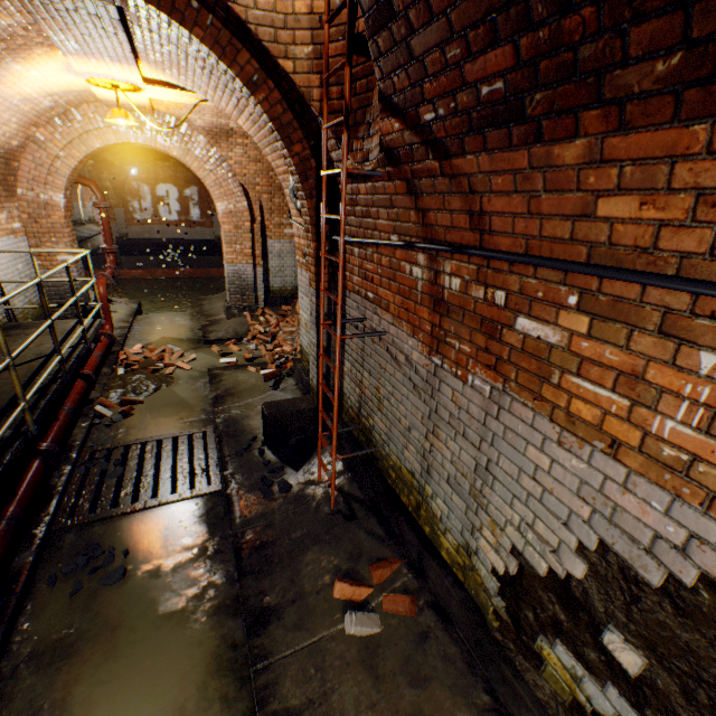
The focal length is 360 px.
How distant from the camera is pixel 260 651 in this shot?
265 centimetres

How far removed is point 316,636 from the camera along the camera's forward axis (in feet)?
8.97

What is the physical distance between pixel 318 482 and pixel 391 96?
3585mm

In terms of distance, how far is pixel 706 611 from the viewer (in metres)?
1.27

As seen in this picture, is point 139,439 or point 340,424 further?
point 139,439

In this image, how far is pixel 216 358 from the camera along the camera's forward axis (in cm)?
780

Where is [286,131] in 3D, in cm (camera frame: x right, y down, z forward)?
(-69, -220, 348)

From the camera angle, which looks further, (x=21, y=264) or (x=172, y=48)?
(x=21, y=264)

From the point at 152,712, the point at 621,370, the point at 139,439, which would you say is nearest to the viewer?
the point at 621,370

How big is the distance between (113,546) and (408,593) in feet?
9.35

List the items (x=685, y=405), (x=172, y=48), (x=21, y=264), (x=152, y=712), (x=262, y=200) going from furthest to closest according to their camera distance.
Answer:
(x=262, y=200) > (x=21, y=264) > (x=172, y=48) > (x=152, y=712) > (x=685, y=405)

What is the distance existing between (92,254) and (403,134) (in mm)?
22569

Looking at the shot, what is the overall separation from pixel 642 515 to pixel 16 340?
7.75m

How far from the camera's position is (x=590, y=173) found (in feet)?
4.33

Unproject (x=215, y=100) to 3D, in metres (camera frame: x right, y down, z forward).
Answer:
(-1.98, -3.58, 4.98)

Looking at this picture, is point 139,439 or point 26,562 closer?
point 26,562

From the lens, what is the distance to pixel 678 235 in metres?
1.14

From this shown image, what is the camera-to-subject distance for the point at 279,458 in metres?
4.53

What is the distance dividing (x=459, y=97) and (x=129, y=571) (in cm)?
440

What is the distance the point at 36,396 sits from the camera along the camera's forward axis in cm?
412

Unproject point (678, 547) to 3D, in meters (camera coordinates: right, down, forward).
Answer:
(1.18, 0.70, 1.32)

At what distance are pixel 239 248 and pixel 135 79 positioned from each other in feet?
13.4

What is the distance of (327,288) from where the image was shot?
425cm
